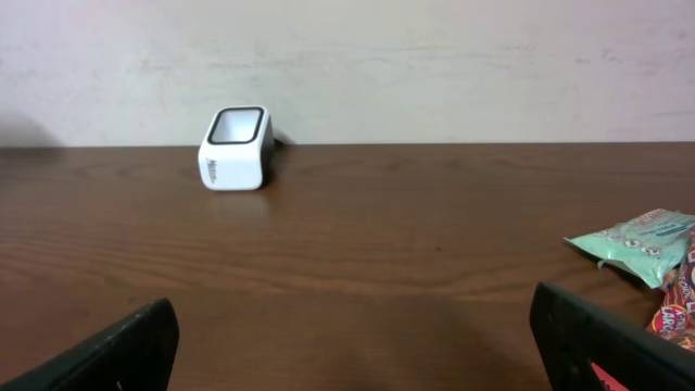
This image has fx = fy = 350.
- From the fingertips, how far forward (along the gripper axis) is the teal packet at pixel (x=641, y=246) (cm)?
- Approximately 19.6 centimetres.
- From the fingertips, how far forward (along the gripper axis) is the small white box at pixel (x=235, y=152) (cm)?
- Approximately 38.3 centimetres.
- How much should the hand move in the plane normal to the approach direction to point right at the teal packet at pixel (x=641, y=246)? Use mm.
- Right 266 millimetres and down 101 millimetres.
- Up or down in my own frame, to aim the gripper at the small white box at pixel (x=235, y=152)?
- Down.
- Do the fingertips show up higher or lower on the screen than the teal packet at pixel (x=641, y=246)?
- Lower.
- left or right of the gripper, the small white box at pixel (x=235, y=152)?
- Left.
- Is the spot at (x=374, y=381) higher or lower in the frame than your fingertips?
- Lower.
